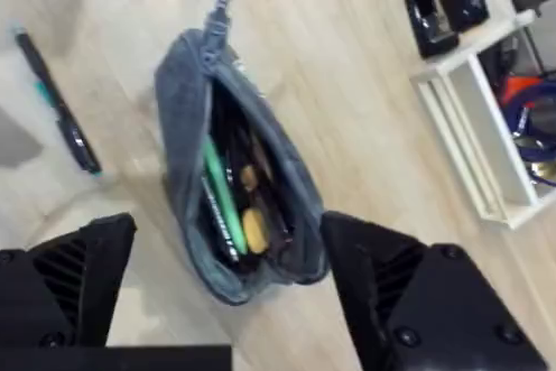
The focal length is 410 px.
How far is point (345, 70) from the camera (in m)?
0.408
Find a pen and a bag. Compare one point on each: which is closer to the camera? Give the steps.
Pen: at (72, 133), depth: about 35.2 cm
Bag: at (202, 85), depth: about 29.2 cm
Compare the depths: 29.2 < 35.2
Answer: bag
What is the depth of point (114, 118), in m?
0.366
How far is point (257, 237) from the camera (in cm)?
37.1
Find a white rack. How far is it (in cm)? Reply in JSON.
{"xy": [451, 83], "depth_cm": 40.1}
